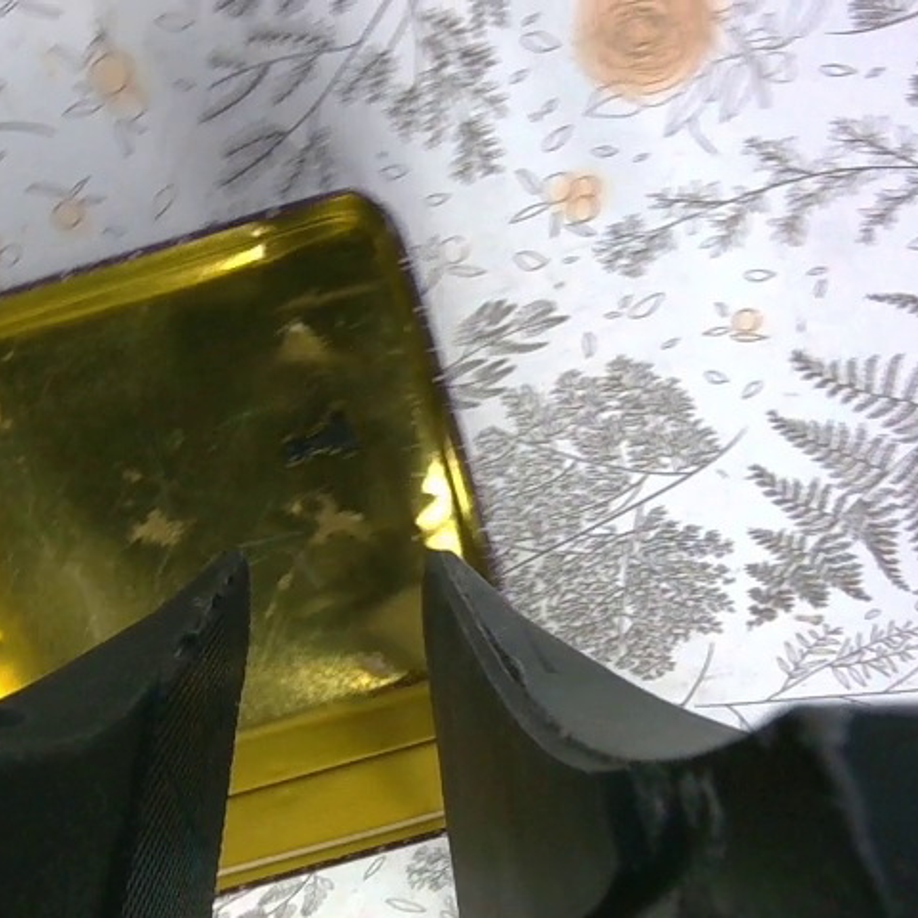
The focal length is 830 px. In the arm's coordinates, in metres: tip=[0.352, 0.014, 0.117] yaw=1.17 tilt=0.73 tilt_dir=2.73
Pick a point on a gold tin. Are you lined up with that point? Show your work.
Gold tin: pixel (169, 410)
Spot straight below the gripper: (340, 477)
Error right in the picture ~ -0.052 m
Error up in the picture ~ 0.020 m
Picture right, in the arm's axes = (cos(yaw), sin(yaw)) = (cos(1.17), sin(1.17)) = (0.390, 0.921)
Picture up, in the arm's axes = (-sin(yaw), cos(yaw)) = (-0.921, 0.390)
Move = error right * picture right + error up * picture up = -0.052 * (0.390, 0.921) + 0.020 * (-0.921, 0.390) = (-0.039, -0.040) m
Target = tip + move = (0.352, 0.014) + (-0.039, -0.040) = (0.313, -0.026) m
Length of the move = sqrt((-0.039)**2 + (-0.040)**2) = 0.056 m
Lined up (within 0.02 m)? 0.056 >= 0.02, so no
